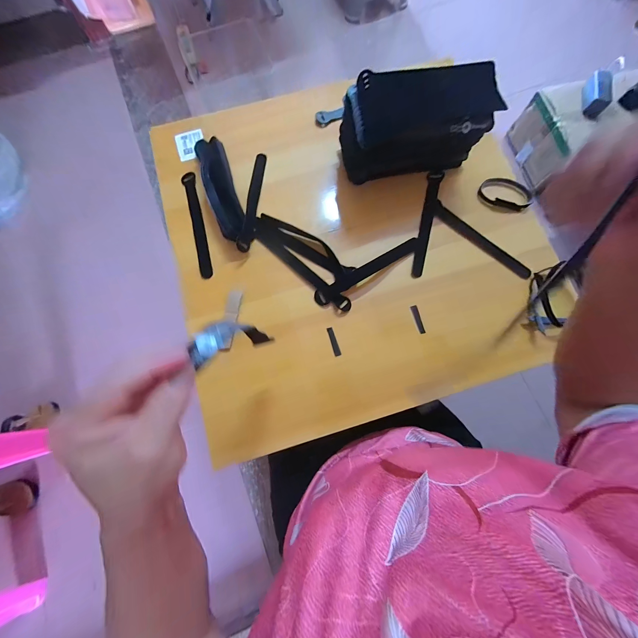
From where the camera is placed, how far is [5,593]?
73.5 centimetres

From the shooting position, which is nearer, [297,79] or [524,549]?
[524,549]

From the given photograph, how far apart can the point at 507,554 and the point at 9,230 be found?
1.52m

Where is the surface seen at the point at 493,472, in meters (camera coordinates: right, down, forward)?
(0.154, 0.135, 0.237)

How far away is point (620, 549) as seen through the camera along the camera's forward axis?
167 mm

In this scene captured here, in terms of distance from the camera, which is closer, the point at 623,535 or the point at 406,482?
the point at 623,535

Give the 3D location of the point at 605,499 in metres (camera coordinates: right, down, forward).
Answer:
(0.192, 0.121, 0.180)

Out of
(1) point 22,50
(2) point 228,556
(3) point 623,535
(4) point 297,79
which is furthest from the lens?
(1) point 22,50

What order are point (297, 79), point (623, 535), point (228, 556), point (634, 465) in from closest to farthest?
point (623, 535)
point (634, 465)
point (228, 556)
point (297, 79)

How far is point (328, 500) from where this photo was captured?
268mm

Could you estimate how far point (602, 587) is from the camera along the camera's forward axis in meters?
0.15

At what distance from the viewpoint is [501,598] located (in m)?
0.16

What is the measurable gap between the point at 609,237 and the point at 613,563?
0.21 metres

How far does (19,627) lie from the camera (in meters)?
0.76

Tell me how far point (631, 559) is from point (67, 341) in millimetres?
1312

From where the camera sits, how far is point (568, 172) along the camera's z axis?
16.2 centimetres

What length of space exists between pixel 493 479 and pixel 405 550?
0.312 feet

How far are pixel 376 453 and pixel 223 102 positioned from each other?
4.468 ft

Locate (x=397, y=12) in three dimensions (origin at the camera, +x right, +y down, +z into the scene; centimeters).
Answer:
(38.3, -148.6, 130.1)

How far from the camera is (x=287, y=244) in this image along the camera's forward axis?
0.44 metres

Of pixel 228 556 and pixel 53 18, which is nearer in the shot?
pixel 228 556

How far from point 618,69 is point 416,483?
157.8cm

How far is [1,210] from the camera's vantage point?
37.72 inches
